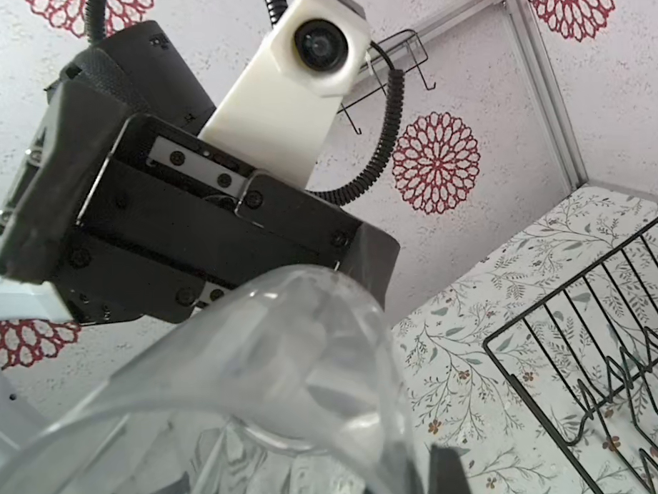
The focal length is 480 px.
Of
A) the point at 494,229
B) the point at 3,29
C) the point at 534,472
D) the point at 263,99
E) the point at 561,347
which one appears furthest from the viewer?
the point at 494,229

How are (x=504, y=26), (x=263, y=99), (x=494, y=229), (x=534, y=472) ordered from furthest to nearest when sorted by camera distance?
1. (x=494, y=229)
2. (x=504, y=26)
3. (x=534, y=472)
4. (x=263, y=99)

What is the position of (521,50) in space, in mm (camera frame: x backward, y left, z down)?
(-786, -345, -329)

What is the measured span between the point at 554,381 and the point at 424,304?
29.8 centimetres

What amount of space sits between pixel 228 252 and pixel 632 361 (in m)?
0.473

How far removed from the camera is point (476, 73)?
0.792 m

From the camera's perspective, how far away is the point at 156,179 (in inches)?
8.25

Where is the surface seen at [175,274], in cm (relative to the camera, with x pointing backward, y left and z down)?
(-21.2, 6.0, 0.9)

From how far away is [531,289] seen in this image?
2.210 feet

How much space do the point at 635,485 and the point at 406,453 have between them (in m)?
0.446

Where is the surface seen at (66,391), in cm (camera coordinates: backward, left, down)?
(-80.7, 37.0, 19.2)

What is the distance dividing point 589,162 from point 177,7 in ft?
2.389

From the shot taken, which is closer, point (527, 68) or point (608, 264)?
point (608, 264)

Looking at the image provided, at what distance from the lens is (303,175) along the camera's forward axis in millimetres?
235

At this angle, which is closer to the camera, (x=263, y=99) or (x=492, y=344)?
(x=263, y=99)

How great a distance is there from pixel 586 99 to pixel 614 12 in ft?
0.564

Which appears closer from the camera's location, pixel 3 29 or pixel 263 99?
pixel 263 99

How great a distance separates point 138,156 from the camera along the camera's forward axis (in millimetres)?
215

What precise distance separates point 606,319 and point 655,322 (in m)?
0.056

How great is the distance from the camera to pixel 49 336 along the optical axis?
781mm

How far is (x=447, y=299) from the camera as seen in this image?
77.2cm

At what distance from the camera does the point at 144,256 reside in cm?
20.9

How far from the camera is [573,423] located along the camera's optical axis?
1.561 ft
